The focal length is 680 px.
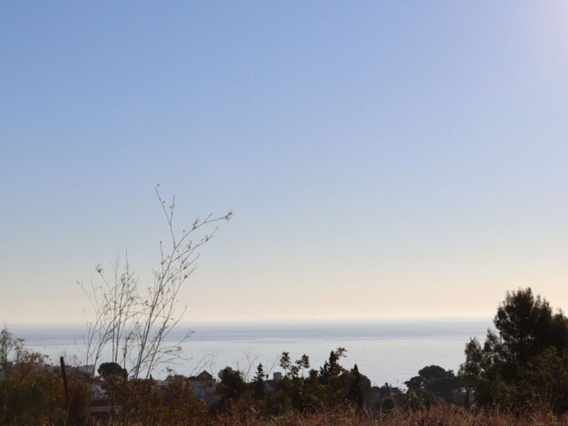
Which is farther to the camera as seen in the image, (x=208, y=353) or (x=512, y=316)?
(x=512, y=316)

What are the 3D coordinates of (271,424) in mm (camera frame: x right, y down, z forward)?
(-140, 2309, 7268)

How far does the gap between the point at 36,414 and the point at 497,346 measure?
74.7 ft

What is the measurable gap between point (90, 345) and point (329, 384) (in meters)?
5.53

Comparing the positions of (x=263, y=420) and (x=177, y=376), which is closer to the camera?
(x=263, y=420)

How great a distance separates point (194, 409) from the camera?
15.0 metres

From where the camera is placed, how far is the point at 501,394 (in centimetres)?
1525

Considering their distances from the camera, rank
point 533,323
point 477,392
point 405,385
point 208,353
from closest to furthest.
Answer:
1. point 208,353
2. point 405,385
3. point 477,392
4. point 533,323

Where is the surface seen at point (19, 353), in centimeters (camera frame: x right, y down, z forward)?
(-562, 299, 1400)

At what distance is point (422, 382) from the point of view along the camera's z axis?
35.9m

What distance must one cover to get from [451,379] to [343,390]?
34.6 metres

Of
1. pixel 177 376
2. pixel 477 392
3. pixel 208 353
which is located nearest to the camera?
pixel 208 353

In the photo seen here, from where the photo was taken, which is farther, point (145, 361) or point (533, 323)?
point (533, 323)

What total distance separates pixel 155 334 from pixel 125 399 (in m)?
0.80

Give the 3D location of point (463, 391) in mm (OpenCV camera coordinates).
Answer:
(9436, 9435, 35677)

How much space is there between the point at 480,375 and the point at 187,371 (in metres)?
26.9

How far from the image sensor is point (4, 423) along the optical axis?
979cm

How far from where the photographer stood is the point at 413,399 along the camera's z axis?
483 inches

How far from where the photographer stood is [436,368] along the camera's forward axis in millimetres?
48380

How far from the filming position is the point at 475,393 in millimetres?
22946

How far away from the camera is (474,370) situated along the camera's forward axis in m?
32.9

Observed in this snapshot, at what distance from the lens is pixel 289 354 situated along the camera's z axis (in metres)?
11.6

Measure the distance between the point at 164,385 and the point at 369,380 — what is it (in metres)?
10.4
